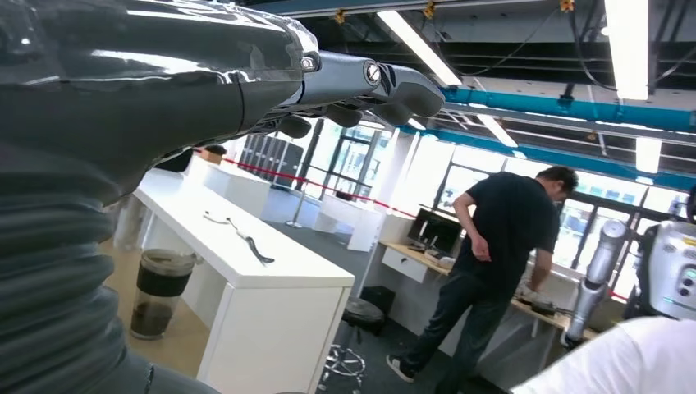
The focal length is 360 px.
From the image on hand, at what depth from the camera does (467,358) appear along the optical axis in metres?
2.088

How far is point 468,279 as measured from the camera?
2072 mm

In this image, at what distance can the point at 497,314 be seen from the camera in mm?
2076

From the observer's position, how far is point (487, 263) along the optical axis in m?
2.015

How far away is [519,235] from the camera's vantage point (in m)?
1.956
